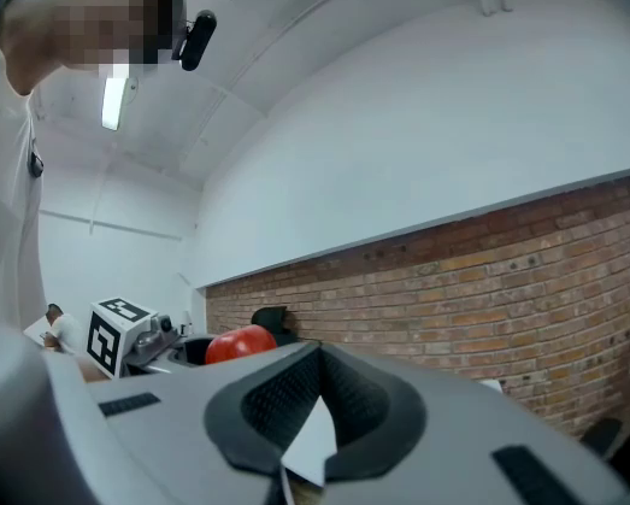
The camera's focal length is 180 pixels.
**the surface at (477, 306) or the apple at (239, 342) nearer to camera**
the apple at (239, 342)

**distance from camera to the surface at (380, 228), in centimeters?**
about 72.4 centimeters

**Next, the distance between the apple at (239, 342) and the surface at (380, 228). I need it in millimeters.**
about 682 millimeters

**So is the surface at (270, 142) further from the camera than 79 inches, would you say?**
no

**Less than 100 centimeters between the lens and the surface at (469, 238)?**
yes

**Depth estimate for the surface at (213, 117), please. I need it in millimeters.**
about 1603 millimeters

